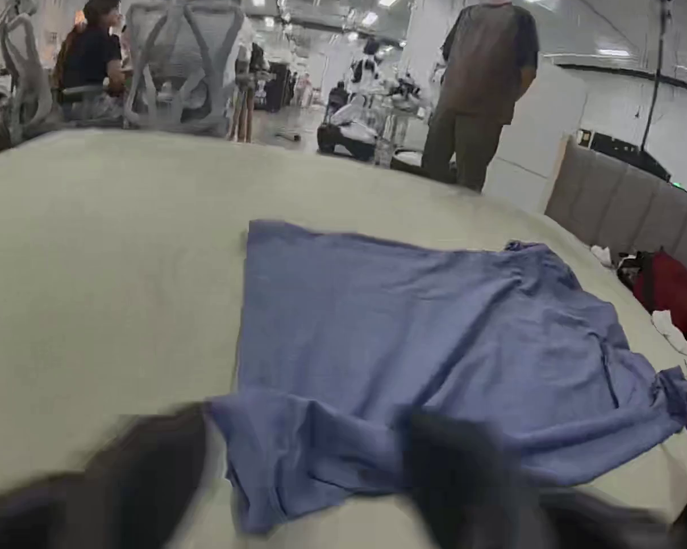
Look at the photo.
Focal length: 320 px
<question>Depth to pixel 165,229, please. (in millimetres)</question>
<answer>363 millimetres</answer>
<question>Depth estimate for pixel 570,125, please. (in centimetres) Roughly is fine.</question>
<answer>273 centimetres</answer>
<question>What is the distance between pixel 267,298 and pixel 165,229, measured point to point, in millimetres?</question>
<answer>184 millimetres</answer>
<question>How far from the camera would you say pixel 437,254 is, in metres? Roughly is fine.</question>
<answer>0.49 metres</answer>
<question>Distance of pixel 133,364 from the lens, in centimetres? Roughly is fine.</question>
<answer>19 centimetres</answer>
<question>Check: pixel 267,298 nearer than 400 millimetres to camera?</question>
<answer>yes</answer>
